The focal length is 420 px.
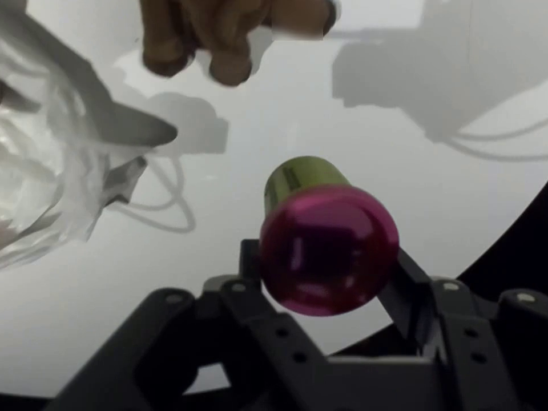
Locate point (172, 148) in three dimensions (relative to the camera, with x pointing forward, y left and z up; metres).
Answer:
(0.383, 0.095, 0.053)

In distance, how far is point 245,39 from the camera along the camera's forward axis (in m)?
0.29

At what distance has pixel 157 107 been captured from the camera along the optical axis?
354 millimetres

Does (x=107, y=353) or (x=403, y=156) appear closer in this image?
(x=107, y=353)

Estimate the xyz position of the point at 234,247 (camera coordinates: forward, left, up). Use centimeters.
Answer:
(48.2, 4.6, -4.9)

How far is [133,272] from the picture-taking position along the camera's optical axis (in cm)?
48.9

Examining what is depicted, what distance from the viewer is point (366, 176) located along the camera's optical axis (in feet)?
1.42

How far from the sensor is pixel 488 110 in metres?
0.40

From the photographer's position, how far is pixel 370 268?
15.5 cm

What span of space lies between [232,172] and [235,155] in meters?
0.02

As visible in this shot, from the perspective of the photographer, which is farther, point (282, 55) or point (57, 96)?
point (282, 55)

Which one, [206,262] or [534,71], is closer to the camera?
[534,71]

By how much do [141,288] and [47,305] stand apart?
0.409ft

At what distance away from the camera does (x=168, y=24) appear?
0.942ft

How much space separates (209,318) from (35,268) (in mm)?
437

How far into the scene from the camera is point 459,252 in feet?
1.73

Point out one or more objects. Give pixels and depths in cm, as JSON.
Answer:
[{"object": "white table", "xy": [218, 200], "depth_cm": 43.1}, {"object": "plastic bag", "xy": [67, 148], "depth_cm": 30.4}, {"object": "brown toy", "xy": [227, 25], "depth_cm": 26.9}, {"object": "pink-lidded cup", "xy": [324, 245], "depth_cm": 15.1}]

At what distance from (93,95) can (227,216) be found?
7.11 inches
